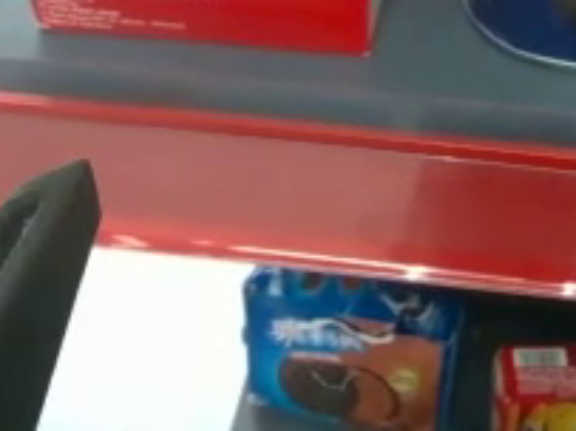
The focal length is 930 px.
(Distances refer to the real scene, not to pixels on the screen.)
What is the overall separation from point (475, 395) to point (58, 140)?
39.8 cm

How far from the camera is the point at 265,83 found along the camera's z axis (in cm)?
24.6

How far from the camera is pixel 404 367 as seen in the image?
555mm

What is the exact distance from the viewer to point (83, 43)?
10.28 inches

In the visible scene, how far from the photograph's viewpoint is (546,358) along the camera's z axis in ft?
1.75

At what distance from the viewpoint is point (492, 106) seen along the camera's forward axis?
0.23 m

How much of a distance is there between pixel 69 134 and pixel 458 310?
0.35 meters

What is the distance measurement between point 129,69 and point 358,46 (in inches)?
2.41

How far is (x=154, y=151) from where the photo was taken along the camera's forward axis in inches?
9.94

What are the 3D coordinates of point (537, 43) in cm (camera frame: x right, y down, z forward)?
(6.6, -4.5, 23.9)

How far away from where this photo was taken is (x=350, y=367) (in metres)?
0.57

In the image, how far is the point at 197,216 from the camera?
0.26m

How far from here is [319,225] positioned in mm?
250

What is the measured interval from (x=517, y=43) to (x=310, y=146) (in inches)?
2.41

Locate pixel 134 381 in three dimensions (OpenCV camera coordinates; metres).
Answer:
(-0.196, 0.218, 1.233)

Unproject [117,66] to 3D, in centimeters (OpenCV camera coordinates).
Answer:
(-4.4, -3.9, 25.4)

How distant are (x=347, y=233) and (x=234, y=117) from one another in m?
0.04
